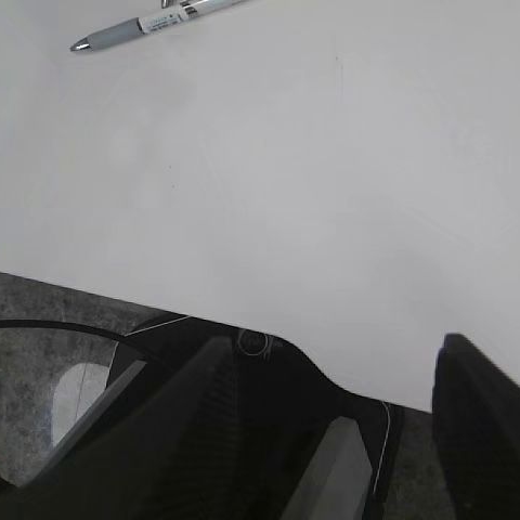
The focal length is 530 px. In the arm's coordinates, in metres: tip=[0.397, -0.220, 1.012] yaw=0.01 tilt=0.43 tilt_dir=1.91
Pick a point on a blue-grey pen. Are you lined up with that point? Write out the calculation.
Blue-grey pen: at (130, 27)
Going straight down, the gripper lands at: (377, 269)
Offset right in the picture ≈ -0.173 m
Offset up in the picture ≈ 0.170 m
Picture right, in the arm's axes = (cos(yaw), sin(yaw)) = (cos(0.01), sin(0.01)) = (1.000, 0.010)
Picture up, in the arm's axes = (-sin(yaw), cos(yaw)) = (-0.010, 1.000)
Move = offset right * picture right + offset up * picture up = -0.173 * (1.000, 0.010) + 0.170 * (-0.010, 1.000) = (-0.175, 0.168) m
Goal = tip + move = (0.397, -0.220) + (-0.175, 0.168) = (0.222, -0.052) m
Distance to move = sqrt((-0.175)^2 + 0.168^2) = 0.243 m
Lined up (within 0.02 m)? 0.243 >= 0.02, so no
